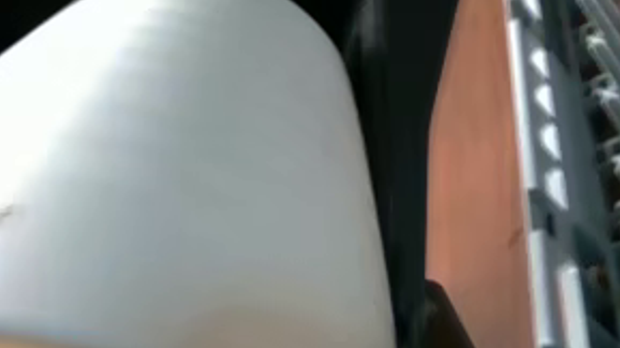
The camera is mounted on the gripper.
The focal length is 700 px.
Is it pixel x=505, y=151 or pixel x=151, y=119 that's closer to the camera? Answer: pixel x=151, y=119
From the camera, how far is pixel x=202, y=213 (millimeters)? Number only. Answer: 67
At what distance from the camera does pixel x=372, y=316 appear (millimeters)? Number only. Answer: 75
